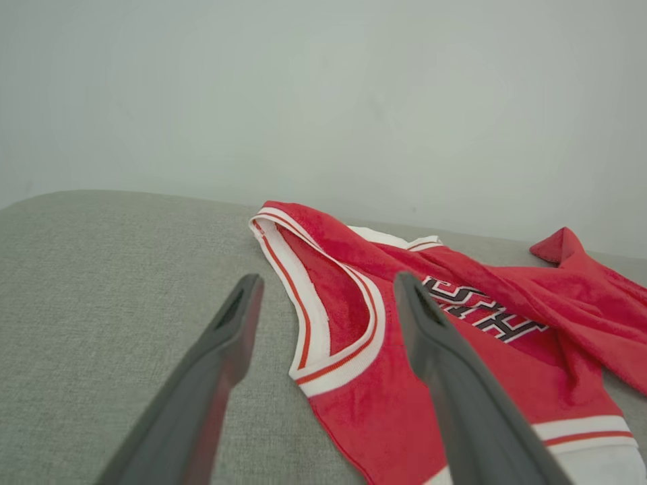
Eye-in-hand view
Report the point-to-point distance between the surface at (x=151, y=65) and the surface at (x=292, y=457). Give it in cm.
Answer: Somewhere around 57.3 cm.
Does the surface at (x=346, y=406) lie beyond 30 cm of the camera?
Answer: No.
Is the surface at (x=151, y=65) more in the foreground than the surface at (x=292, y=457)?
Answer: No.
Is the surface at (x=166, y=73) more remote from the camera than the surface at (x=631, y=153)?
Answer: No.
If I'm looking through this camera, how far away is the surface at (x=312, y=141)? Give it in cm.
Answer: About 57.7 cm.
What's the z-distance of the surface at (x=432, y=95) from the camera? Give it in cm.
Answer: Close to 55.9 cm.
